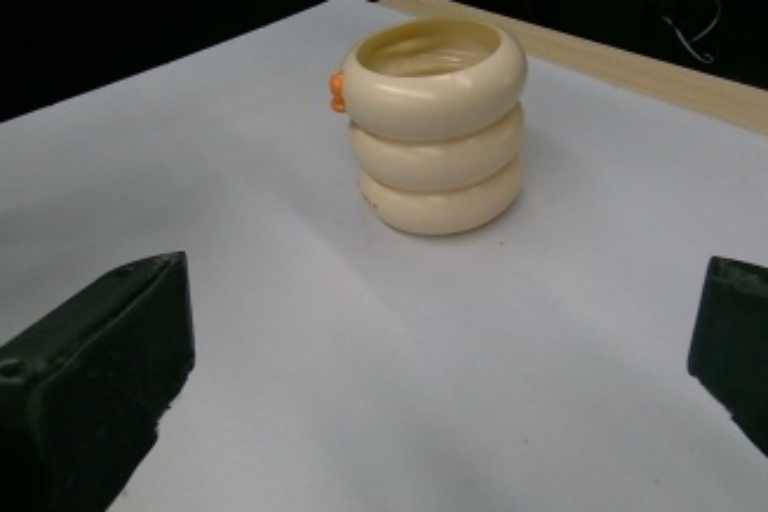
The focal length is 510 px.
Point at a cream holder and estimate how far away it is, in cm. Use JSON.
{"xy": [428, 78], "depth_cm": 24.5}
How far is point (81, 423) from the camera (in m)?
0.062
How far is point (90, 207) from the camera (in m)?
0.381
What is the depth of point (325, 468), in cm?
21.4
